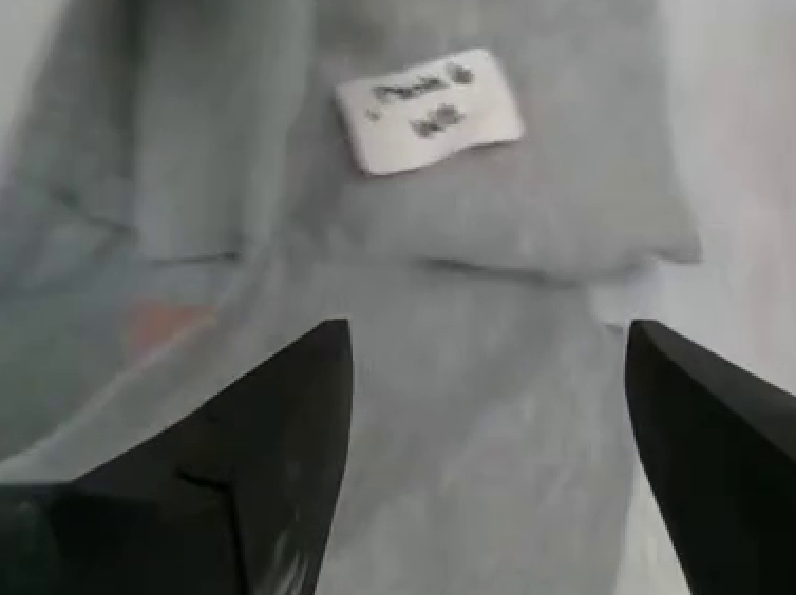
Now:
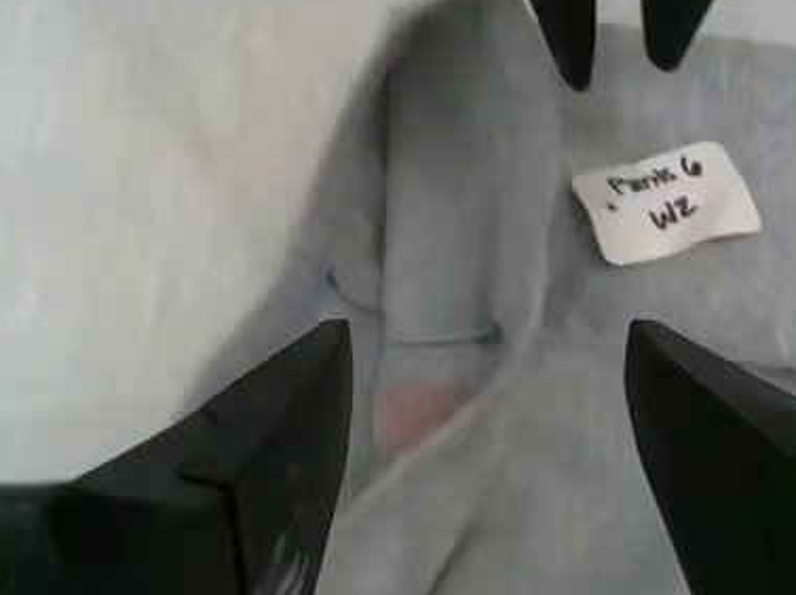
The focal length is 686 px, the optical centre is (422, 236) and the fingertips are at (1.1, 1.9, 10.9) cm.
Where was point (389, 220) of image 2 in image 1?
[138, 135]
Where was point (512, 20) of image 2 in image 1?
out of view
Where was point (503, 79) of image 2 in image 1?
out of view
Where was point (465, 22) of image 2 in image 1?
out of view
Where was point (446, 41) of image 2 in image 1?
out of view
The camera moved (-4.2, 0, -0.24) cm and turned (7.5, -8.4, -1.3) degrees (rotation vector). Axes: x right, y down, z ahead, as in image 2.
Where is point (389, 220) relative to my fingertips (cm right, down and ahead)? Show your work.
Match in image 1: (138, 135)
Lens distortion: small
Without the rotation = (138, 135) rotated by (-7.5, 8.4, 1.3) degrees = (253, 223)
Shift in x = 253 − 389 = -136 px
Pixels from centre = 253 − 422 = -169 px
Depth = (focal length × move right − pixels from centre × move ahead) ÷ shift = (686 × (-4.2) − (-169) × (-0.24)) ÷ (-136) = (-2881.2 − 40.56) ÷ (-136) = -2921.76 ÷ (-136) = 21.5 cm
Right of the camera = (x − centre x) × depth ÷ focal length = (389 − 422) × 21.5 ÷ 686 = -1.0 cm
Down from the camera = (y − centre y) × depth ÷ focal length = (220 − 236) × 21.5 ÷ 686 = -0.5 cm
Offset = (right, down, depth) − fingertips = (-1.0, -0.5, 21.5) − (1.1, 1.9, 10.9) = (-2.1, -2.4, 10.6) cm
If I closed now, would that point be between the fingertips? no
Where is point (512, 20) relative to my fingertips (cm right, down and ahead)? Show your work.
Match in image 1: out of view, so can't triangulate
Depth by eye ≈ 22.7 cm
Right of the camera = (x − centre x) × depth ÷ focal length = (512 − 422) × 22.7 ÷ 686 = 3.0 cm
Down from the camera = (y − centre y) × depth ÷ focal length = (20 − 236) × 22.7 ÷ 686 = -7.1 cm
Offset = (right, down, depth) − fingertips = (3.0, -7.1, 22.7) − (1.1, 1.9, 10.9) = (1.9, -9.0, 11.8) cm
If I closed now, would that point be between the fingertips? no
